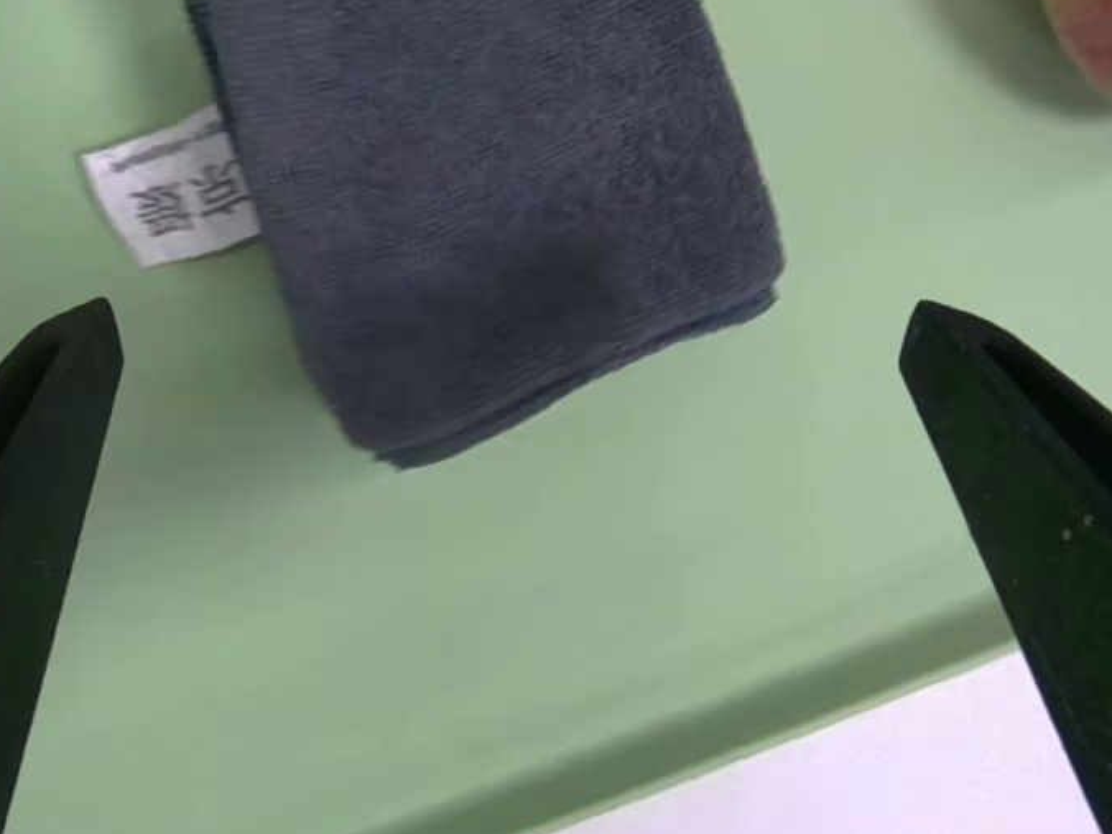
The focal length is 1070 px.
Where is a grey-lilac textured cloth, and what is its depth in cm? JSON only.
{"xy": [474, 94], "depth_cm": 16.2}
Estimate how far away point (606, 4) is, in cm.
17.0
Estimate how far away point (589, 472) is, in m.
0.22
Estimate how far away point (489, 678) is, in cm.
22.6
